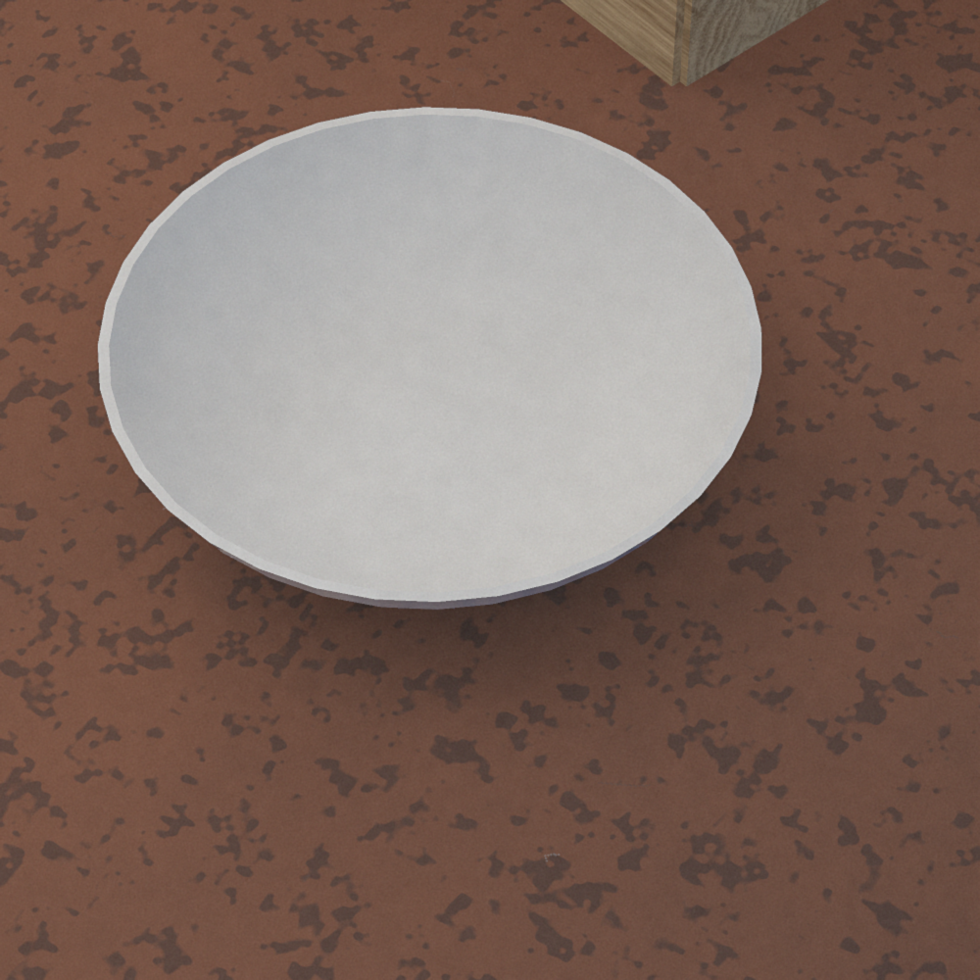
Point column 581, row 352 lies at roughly 858 millimetres from the camera.
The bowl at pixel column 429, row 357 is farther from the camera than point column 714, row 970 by 124 millimetres.
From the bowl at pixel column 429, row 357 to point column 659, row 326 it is 67 millimetres.
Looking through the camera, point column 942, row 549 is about 819 millimetres away.
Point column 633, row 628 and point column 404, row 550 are 67 millimetres apart.
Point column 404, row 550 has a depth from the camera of 813 millimetres.
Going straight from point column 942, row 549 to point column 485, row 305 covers 154 millimetres.
